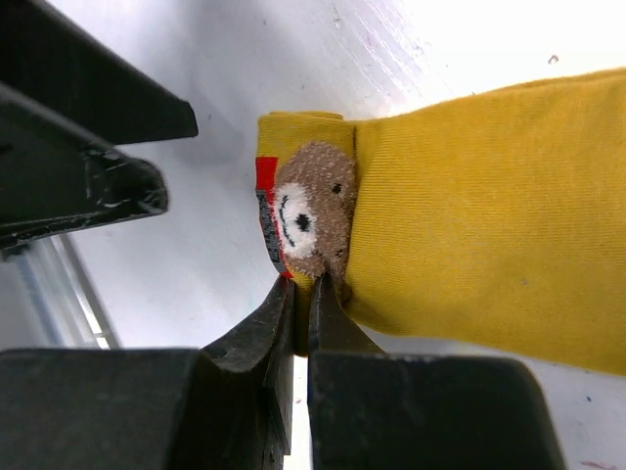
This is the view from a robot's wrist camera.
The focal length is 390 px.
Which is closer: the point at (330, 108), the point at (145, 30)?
point at (330, 108)
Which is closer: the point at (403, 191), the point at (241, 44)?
point at (403, 191)
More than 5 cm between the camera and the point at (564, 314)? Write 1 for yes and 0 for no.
1
